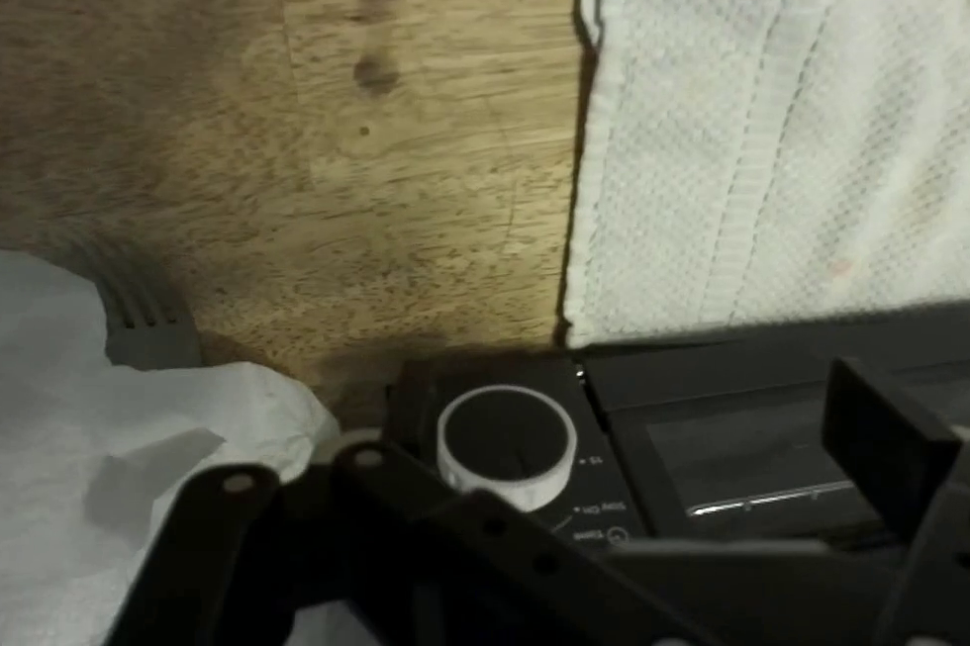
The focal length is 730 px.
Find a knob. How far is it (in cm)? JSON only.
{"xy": [504, 429], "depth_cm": 21.9}
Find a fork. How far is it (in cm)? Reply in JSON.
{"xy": [151, 332], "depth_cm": 25.3}
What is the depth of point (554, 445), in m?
0.21
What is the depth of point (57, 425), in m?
0.23
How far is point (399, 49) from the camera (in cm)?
22.3
